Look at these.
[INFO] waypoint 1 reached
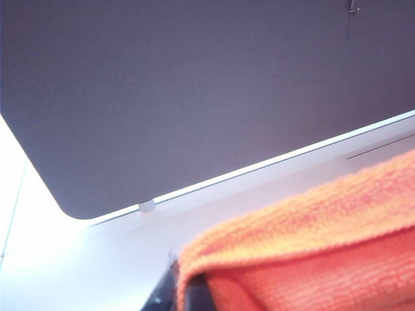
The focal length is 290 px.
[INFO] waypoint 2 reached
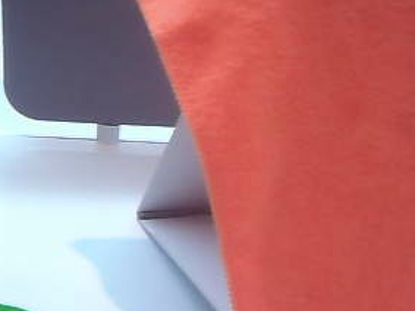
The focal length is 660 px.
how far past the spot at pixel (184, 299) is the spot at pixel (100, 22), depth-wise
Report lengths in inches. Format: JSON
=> {"answer_in": 7.1}
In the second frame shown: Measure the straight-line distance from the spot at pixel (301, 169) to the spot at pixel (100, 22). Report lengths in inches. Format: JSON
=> {"answer_in": 13.4}
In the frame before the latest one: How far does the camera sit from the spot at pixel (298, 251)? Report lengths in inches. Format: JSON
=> {"answer_in": 4.3}
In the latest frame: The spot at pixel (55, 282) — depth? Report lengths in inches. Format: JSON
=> {"answer_in": 16.7}
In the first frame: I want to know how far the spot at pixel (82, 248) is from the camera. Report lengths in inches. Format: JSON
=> {"answer_in": 15.5}
